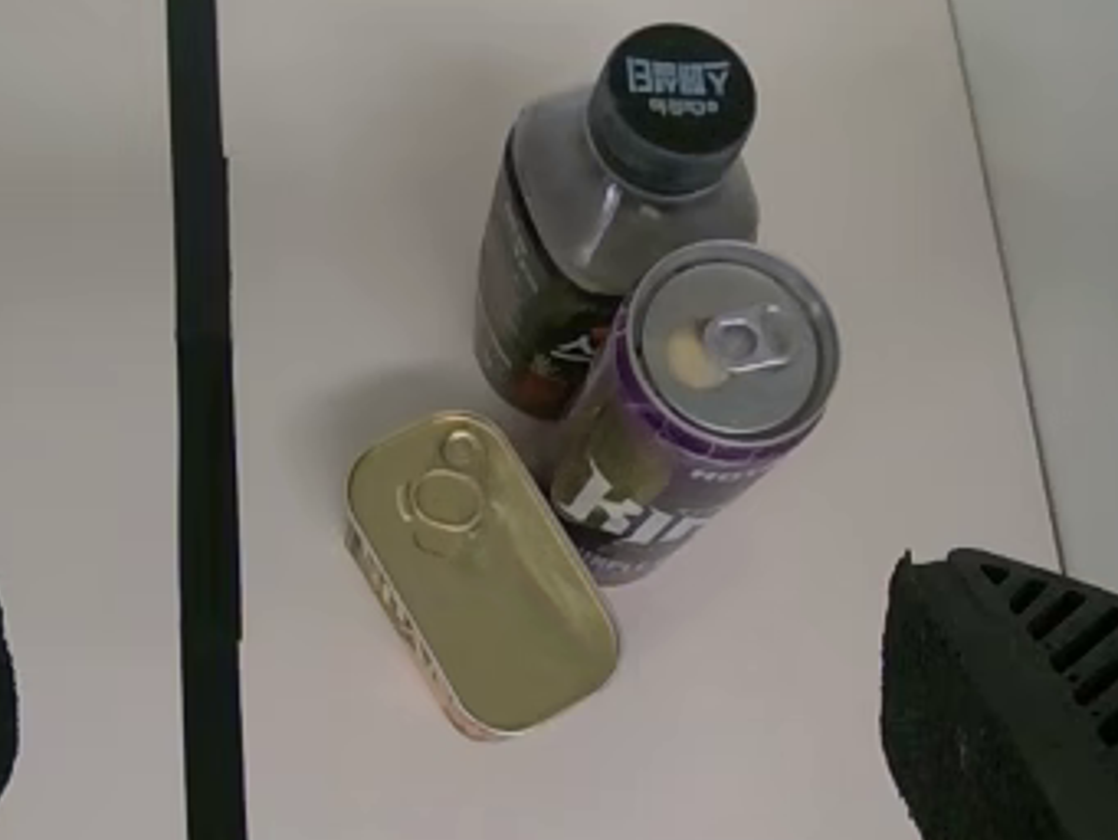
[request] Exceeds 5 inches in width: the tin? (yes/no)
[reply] no
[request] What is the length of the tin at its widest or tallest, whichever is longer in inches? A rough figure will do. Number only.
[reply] 4
